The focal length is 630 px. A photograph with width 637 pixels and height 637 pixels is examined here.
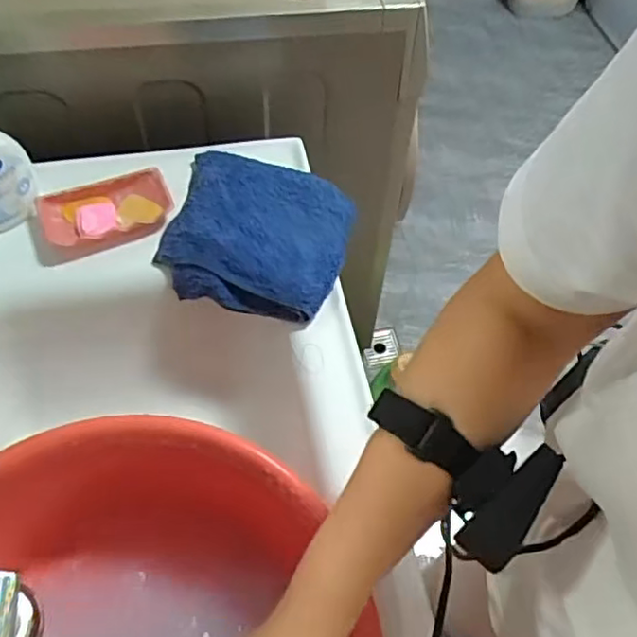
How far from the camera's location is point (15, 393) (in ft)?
2.118

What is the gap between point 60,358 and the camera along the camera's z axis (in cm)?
65.7

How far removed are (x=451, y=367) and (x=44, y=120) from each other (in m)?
0.603

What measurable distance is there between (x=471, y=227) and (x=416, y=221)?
0.538 ft

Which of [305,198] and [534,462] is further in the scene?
[305,198]

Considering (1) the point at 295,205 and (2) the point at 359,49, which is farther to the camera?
(2) the point at 359,49

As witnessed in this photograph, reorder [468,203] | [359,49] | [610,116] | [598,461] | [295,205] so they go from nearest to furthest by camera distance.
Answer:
[610,116], [598,461], [295,205], [359,49], [468,203]

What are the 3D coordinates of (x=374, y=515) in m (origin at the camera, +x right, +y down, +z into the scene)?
(0.031, 0.107, 0.348)

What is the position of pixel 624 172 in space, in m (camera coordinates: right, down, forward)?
(0.126, -0.060, 0.248)

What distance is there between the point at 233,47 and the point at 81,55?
0.535ft

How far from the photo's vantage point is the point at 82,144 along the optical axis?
2.541ft

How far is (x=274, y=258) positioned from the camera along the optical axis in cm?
63.9

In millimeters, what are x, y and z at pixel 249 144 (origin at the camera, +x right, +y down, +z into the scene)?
(-81, -208, 739)

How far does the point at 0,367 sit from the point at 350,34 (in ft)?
1.731

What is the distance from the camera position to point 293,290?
62.0 centimetres

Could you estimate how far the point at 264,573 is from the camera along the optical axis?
1.797 feet

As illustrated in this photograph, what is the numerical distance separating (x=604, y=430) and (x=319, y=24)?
1.889ft

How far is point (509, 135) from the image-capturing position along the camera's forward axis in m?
1.943

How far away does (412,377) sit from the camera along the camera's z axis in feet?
1.203

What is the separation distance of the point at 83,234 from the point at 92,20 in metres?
0.236

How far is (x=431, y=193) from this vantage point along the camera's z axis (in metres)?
1.868

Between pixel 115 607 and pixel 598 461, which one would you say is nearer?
pixel 598 461

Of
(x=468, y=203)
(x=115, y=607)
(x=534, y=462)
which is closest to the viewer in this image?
(x=534, y=462)
